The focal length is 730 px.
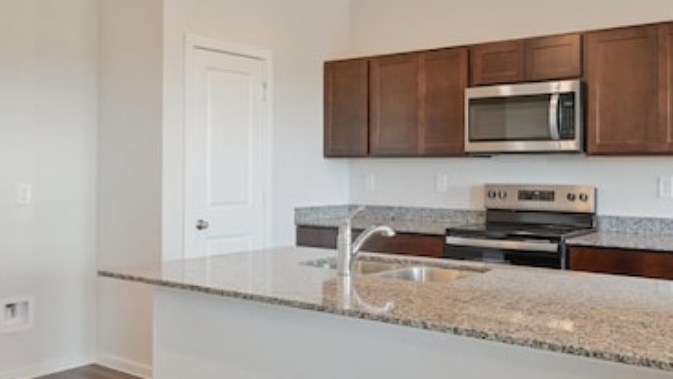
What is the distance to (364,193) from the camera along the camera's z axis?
18.1 feet

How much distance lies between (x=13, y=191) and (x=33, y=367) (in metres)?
1.04

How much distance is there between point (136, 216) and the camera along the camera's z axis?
4368 millimetres

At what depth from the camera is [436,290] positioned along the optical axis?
7.30ft

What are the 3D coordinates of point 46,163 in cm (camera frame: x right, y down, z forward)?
(-172, -15, 442)

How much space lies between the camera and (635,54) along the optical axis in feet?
12.7

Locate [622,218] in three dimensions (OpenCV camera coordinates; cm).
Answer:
(172, 18, 427)

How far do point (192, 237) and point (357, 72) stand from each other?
168 cm

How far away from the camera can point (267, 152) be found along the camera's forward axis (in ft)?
16.1

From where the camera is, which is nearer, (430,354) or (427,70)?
(430,354)

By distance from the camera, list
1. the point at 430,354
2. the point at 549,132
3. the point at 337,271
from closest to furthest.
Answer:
1. the point at 430,354
2. the point at 337,271
3. the point at 549,132

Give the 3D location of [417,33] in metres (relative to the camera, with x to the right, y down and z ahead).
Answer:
(0.59, -1.11, 5.23)

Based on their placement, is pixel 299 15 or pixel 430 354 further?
pixel 299 15

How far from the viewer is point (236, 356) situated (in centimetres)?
250

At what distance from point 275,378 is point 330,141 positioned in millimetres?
3100

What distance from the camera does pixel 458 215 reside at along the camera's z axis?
499cm

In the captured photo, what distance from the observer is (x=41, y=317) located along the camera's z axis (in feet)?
14.4

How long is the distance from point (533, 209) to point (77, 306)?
2.92 metres

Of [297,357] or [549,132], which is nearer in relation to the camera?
[297,357]

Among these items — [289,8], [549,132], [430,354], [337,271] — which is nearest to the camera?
[430,354]

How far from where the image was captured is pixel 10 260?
4.27 m

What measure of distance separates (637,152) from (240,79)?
2450mm

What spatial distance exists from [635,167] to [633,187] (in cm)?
12
